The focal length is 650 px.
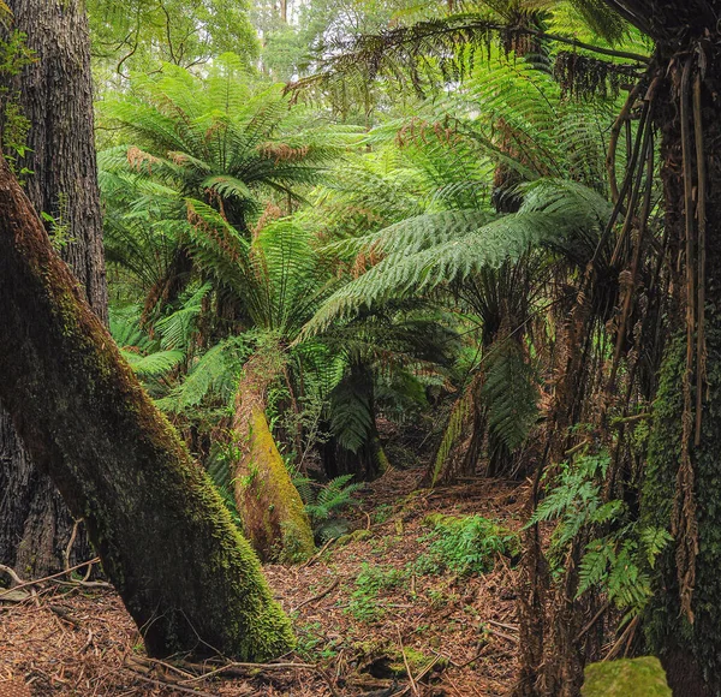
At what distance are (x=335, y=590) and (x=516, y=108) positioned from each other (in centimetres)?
245

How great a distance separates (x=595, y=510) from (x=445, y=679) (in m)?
0.82

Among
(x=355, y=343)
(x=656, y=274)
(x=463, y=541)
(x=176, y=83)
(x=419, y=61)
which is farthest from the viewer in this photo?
(x=176, y=83)

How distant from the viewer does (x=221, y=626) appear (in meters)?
2.14

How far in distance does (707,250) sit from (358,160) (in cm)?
509

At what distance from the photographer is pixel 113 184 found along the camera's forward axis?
5.66 m

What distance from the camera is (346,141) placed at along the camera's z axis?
18.2 ft

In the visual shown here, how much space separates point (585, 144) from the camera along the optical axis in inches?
124

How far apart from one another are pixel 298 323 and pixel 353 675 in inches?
106

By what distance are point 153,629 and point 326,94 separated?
191 centimetres

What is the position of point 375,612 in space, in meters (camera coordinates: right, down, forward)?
(0.05, 0.96, 2.38)

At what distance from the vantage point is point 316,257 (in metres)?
4.36

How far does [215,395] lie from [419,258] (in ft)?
6.26

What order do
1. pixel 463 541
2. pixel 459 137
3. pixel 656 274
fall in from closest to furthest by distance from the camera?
pixel 656 274
pixel 463 541
pixel 459 137

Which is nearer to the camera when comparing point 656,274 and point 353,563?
point 656,274

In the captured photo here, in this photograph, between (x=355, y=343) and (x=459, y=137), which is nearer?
(x=459, y=137)

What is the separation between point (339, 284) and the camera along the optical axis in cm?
420

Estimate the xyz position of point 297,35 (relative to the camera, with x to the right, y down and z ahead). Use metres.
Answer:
(-1.31, -6.51, 13.52)

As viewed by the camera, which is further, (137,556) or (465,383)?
(465,383)

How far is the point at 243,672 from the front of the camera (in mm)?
2059

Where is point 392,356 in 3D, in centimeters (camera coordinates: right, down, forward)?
(20, 5, 414)

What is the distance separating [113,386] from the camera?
2064 millimetres

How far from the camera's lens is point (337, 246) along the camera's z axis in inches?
160
